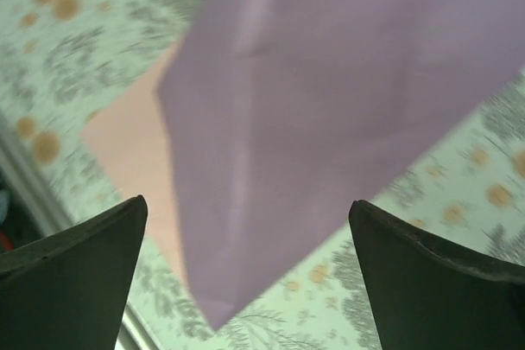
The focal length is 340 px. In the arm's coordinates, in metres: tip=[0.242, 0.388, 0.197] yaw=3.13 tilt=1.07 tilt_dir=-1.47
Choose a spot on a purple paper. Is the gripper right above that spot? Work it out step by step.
Purple paper: at (416, 47)
Where the gripper would land: (286, 219)
Error right in the image ≈ 0.129 m
Error up in the image ≈ 0.163 m
Image right, in the arm's axes = (cos(yaw), sin(yaw)) = (cos(3.13), sin(3.13)) = (-1.000, 0.012)
Image up, in the arm's axes = (-sin(yaw), cos(yaw)) = (-0.012, -1.000)
Move = error right × image right + error up × image up = 0.129 × (-1.000, 0.012) + 0.163 × (-0.012, -1.000) = (-0.131, -0.161) m
Target = tip + move = (0.242, 0.388) + (-0.131, -0.161) = (0.111, 0.227) m
Distance to move = √((-0.131)² + (-0.161)²) = 0.208 m
Lined up (within 0.02 m)? 0.208 ≥ 0.02, so no
